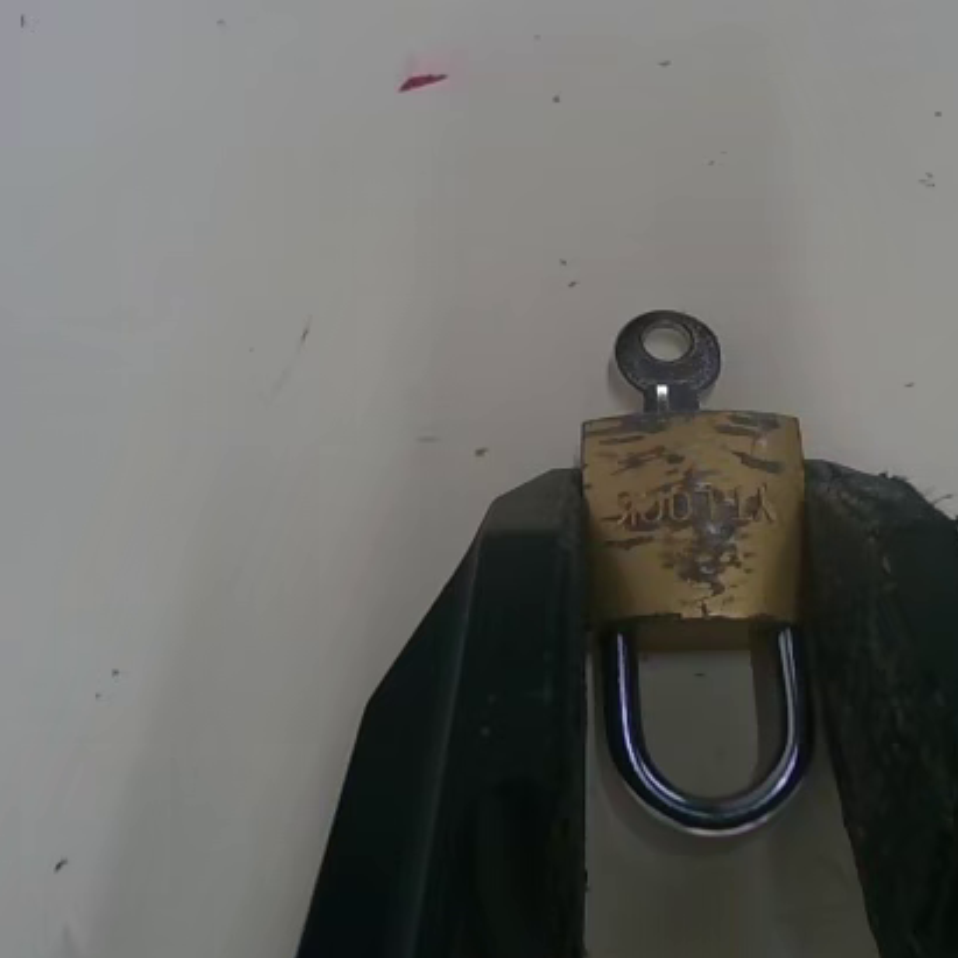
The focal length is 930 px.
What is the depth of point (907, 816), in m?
0.066
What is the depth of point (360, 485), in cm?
10.8
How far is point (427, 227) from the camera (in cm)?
12.6
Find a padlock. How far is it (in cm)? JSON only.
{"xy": [693, 490], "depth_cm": 9.1}
